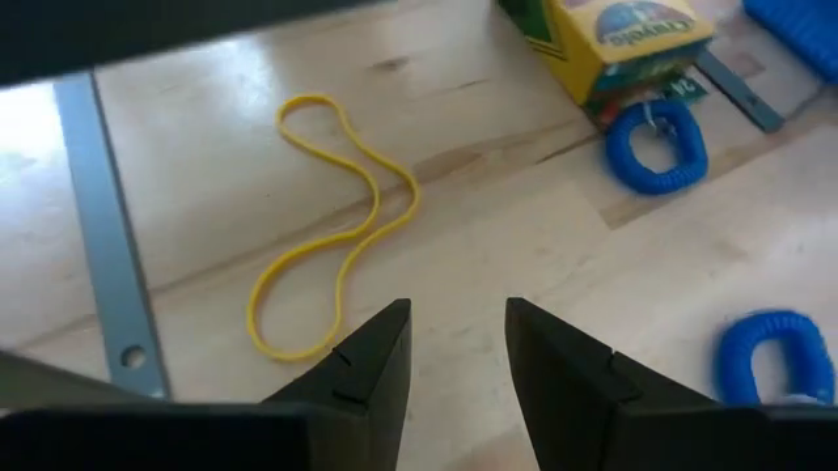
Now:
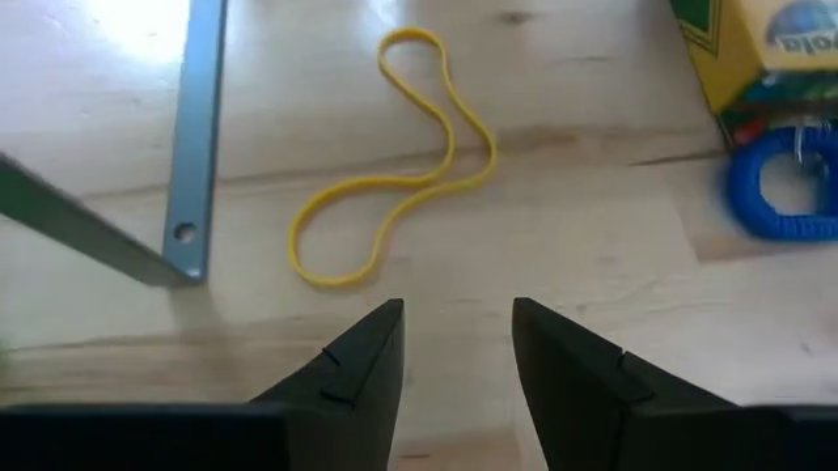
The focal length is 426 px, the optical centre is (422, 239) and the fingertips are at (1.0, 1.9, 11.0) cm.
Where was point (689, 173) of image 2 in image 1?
[577, 159]
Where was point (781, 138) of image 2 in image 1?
[634, 113]
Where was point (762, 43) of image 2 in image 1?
[596, 43]
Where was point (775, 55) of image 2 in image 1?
[608, 51]
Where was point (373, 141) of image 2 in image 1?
[300, 207]
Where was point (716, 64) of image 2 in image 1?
[569, 67]
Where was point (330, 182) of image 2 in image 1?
[271, 258]
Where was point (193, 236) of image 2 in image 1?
[144, 358]
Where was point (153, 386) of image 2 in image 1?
out of view
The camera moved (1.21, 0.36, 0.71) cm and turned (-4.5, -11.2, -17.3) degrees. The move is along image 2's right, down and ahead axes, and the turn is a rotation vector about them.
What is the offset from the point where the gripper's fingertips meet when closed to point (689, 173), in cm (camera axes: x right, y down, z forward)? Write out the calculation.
Match in image 1: (577, 159)
Lens distortion: small
Corrected for the turn = (577, 159) rotated by (4.5, 11.2, 17.3) degrees = (707, 184)
Disparity in x = 707 - 689 = 18 px
Pixels from centre = 707 - 422 = 285 px
Depth = (focal length * move right - pixels from centre * move ahead) / disparity = (426 * 1.21 - 285 * 0.71) / 18 = (515.46 - 202.35) / 18 = 313.11 / 18 = 17.4 cm
Right of the camera = (x - centre x) * depth / focal length = (689 - 422) * 17.4 / 426 = 10.9 cm
Down from the camera = (y - centre y) * depth / focal length = (173 - 239) * 17.4 / 426 = -2.7 cm
From the fingertips = (right, down, depth) - fingertips = (10.9, -2.7, 17.4) - (1.0, 1.9, 11.0) = (9.9, -4.6, 6.4) cm
Between the fingers? no
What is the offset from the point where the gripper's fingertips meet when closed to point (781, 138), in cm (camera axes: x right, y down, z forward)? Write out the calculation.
Match in image 1: (634, 113)
Lens distortion: small
Corrected for the turn = (634, 113) rotated by (4.5, 11.2, 17.3) degrees = (796, 150)
Disparity in x = 796 - 781 = 15 px
Pixels from centre = 796 - 422 = 374 px
Depth = (focal length * move right - pixels from centre * move ahead) / disparity = (426 * 1.21 - 374 * 0.71) / 15 = (515.46 - 265.54) / 15 = 249.92 / 15 = 16.7 cm
Right of the camera ≈ 14.3 cm
Down from the camera ≈ -4.0 cm
From the fingertips = (right, down, depth) - fingertips = (14.3, -4.0, 16.7) - (1.0, 1.9, 11.0) = (13.3, -5.9, 5.7) cm
Between the fingers? no
